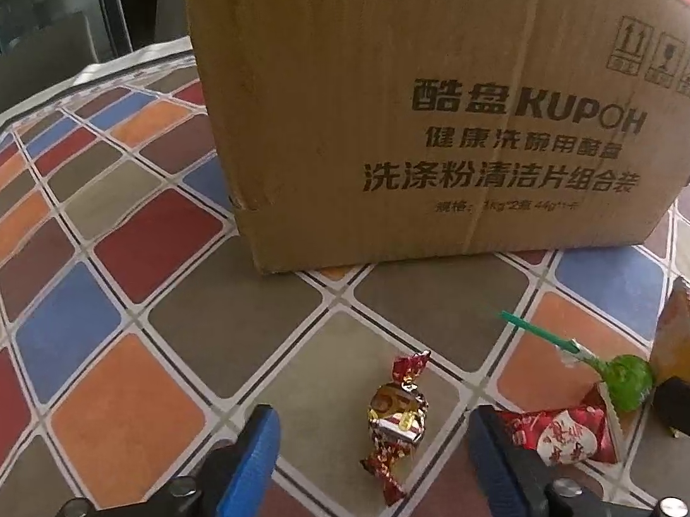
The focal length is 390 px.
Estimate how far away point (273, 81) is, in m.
0.098
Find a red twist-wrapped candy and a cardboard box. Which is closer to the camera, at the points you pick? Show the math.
Red twist-wrapped candy: pixel (397, 415), depth ≈ 13.1 cm
Cardboard box: pixel (414, 84), depth ≈ 10.6 cm
Comparison: 10.6 < 13.1
Closer to the camera: cardboard box
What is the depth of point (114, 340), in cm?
16.2
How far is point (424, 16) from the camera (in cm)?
8.6
